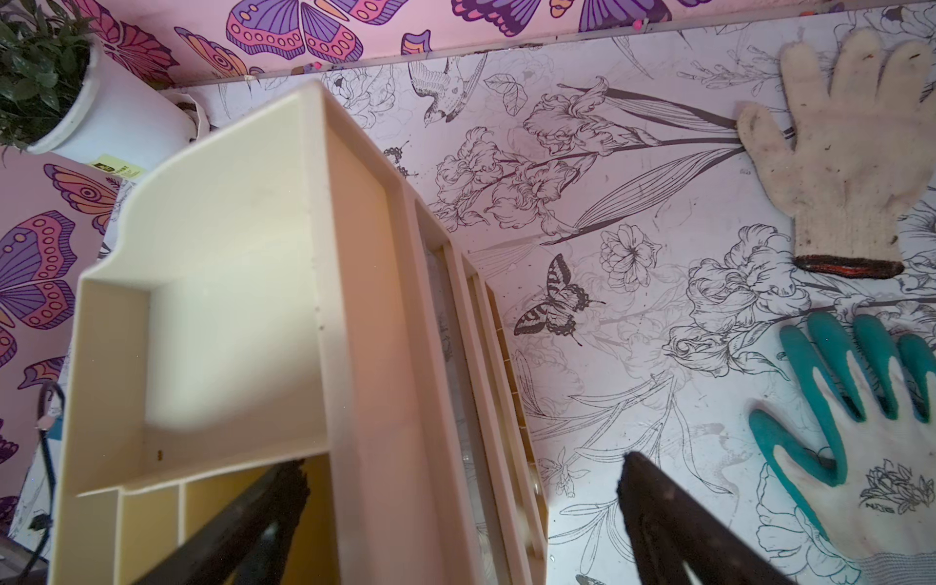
Operator: Where should a robot be, right or left of the white glove seen at (843, 163), to push it away from the side edge of the picture it's nearest?
Robot: Right.
Operator: If you faced the camera, which of your ears, right or left, would be nearer to the white glove seen at (843, 163)?
Robot: Left.
